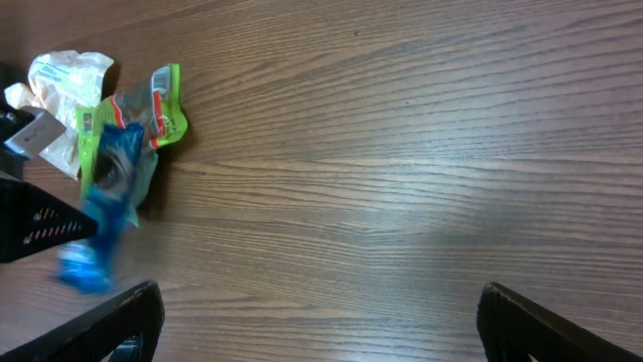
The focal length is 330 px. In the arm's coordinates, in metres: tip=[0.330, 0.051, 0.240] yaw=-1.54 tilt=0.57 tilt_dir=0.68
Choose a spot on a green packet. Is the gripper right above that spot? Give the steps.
Green packet: pixel (146, 105)
Where the gripper would land: (408, 218)
Error right in the picture: about -0.327 m
Error up in the picture: about 0.135 m
Picture right, in the arm's axes = (cos(yaw), sin(yaw)) = (cos(-1.54), sin(-1.54)) = (0.031, -1.000)
Picture up, in the arm's axes = (-sin(yaw), cos(yaw)) = (1.000, 0.031)
Move = error right * picture right + error up * picture up = -0.327 * (0.031, -1.000) + 0.135 * (1.000, 0.031) = (0.125, 0.331) m
Goal = tip + move = (0.330, 0.051) + (0.125, 0.331) = (0.455, 0.382) m
Length of the move = sqrt(0.125^2 + 0.331^2) = 0.354 m
Lined up (within 0.02 m)? 0.354 >= 0.02, so no
